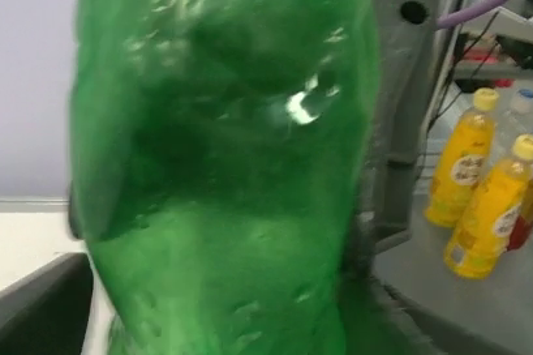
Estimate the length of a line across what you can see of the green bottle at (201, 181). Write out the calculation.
Actual size ≈ 4.7 cm
Opposite edges: (73, 172), (354, 193)
Size in the image = √((354 - 73)² + (193 - 172)²) = 282 px
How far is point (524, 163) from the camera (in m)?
0.703
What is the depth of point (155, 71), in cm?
7.9
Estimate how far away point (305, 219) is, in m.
0.093
